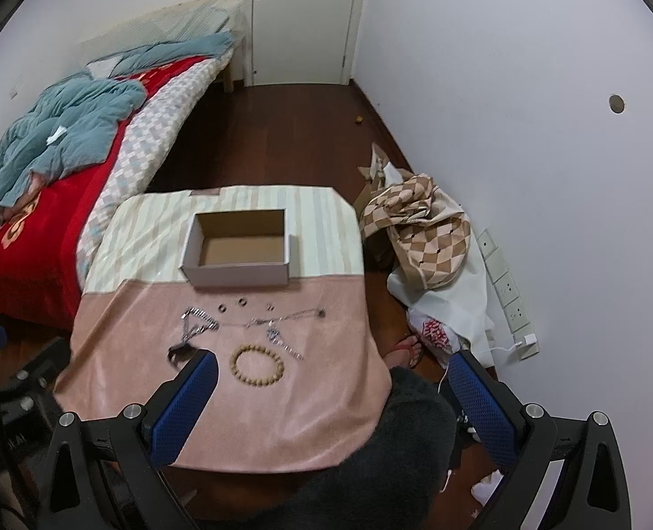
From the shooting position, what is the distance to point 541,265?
58.8 cm

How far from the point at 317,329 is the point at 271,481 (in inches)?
23.67

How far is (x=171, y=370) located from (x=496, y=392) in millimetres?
452

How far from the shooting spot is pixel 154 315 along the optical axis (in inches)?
16.49

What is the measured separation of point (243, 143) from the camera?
146.8cm

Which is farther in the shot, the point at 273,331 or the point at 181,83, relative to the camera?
the point at 181,83

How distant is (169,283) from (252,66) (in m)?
2.27

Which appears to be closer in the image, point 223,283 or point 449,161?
point 223,283

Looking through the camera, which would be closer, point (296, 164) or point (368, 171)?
point (368, 171)

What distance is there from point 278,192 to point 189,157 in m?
1.12

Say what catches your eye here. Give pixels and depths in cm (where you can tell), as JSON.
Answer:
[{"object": "thin necklace", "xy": [291, 317]}, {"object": "checked bag", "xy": [419, 233], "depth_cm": 91.3}, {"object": "white door", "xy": [304, 23]}, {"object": "chunky silver chain", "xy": [197, 323]}, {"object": "open cardboard box", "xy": [239, 277], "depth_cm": 44.8}, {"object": "bed", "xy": [37, 210]}]

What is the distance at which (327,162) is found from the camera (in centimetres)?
142.2

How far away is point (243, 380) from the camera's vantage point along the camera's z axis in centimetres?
38.1

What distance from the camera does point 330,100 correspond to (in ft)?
6.24

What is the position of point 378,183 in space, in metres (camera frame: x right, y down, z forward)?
(0.203, -0.321, 1.029)

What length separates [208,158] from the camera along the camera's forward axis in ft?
4.49

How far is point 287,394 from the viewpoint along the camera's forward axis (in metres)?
0.38

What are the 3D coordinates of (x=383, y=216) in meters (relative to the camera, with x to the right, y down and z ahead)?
(0.174, -0.152, 0.826)
